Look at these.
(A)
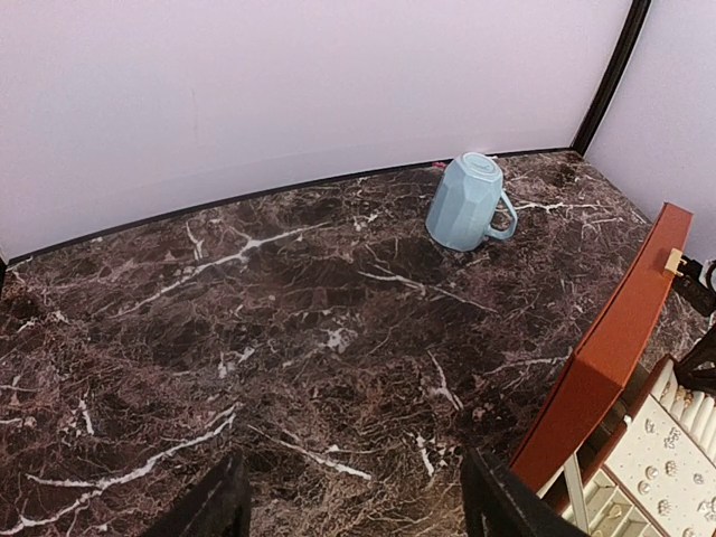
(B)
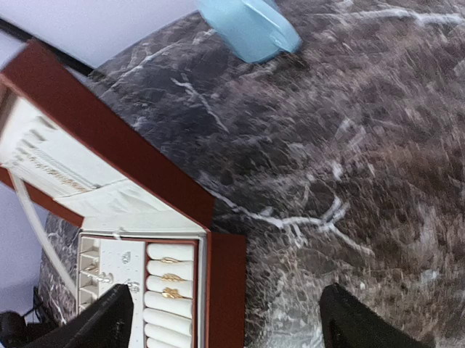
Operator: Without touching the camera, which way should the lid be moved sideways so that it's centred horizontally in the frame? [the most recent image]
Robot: Right
